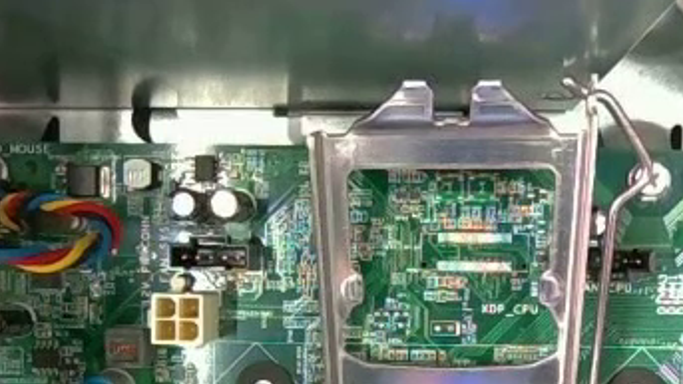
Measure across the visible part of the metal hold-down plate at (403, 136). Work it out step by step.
Actual size ≈ 4.8 cm
Edge pixels: (322, 264), (585, 258)
Size in the image = √((585 − 322)² + (264 − 258)²) = 263 px
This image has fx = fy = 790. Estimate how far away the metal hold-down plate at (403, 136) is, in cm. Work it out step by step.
Distance = focal length × actual size / size in the image = 790 × 4.8 / 263 = 14.4 cm
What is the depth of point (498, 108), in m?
0.129
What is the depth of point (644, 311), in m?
0.158
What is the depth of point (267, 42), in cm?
11.5
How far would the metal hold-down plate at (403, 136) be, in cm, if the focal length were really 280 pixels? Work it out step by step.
Distance = focal length × actual size / size in the image = 280 × 4.8 / 263 = 5.1 cm
